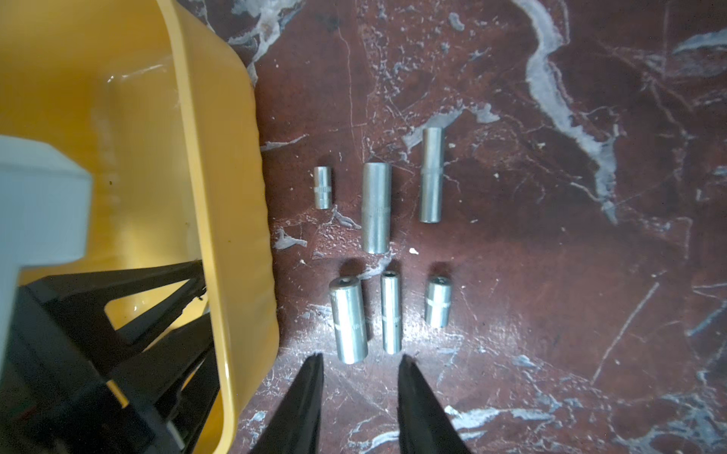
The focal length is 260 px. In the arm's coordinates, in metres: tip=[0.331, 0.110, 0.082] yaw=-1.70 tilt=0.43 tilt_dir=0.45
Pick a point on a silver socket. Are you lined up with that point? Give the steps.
Silver socket: pixel (344, 287)
Going straight down, the gripper lands at: (384, 300)
Offset right in the picture ≈ -0.023 m
Offset up in the picture ≈ 0.008 m
Picture right, in the arm's axes = (cos(yaw), sin(yaw)) = (cos(-1.70), sin(-1.70)) = (-0.129, -0.992)
Picture up, in the arm's axes = (-sin(yaw), cos(yaw)) = (0.992, -0.129)
Move = offset right × picture right + offset up × picture up = -0.023 × (-0.129, -0.992) + 0.008 × (0.992, -0.129) = (0.011, 0.022) m
Goal = tip + move = (0.331, 0.110) + (0.011, 0.022) = (0.342, 0.132) m
Length of the move = √(0.011² + 0.022²) = 0.025 m
Lined up (within 0.02 m)? 0.025 ≥ 0.02, so no
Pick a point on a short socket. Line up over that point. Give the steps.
Short socket: pixel (322, 172)
Going straight down, the gripper lands at: (384, 300)
Offset right in the picture ≈ -0.039 m
Offset up in the picture ≈ 0.072 m
Picture right, in the arm's axes = (cos(yaw), sin(yaw)) = (cos(-1.70), sin(-1.70)) = (-0.129, -0.992)
Picture up, in the arm's axes = (-sin(yaw), cos(yaw)) = (0.992, -0.129)
Move = offset right × picture right + offset up × picture up = -0.039 × (-0.129, -0.992) + 0.072 × (0.992, -0.129) = (0.076, 0.029) m
Goal = tip + move = (0.331, 0.110) + (0.076, 0.029) = (0.407, 0.139) m
Length of the move = √(0.076² + 0.029²) = 0.081 m
Already lined up (within 0.02 m)? 0.081 ≥ 0.02, so no
